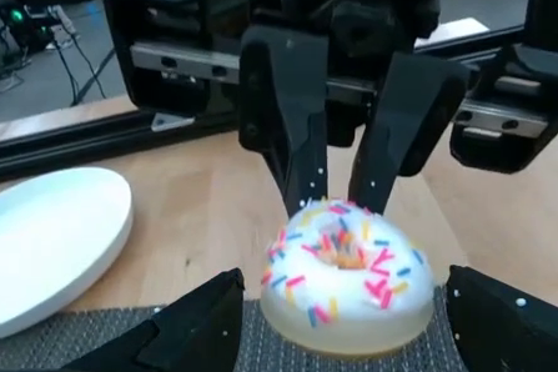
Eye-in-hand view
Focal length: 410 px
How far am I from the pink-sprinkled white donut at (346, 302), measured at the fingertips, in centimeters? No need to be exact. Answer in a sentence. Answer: From the fingertips, the distance to the pink-sprinkled white donut at (346, 302) comes to 2 centimeters.
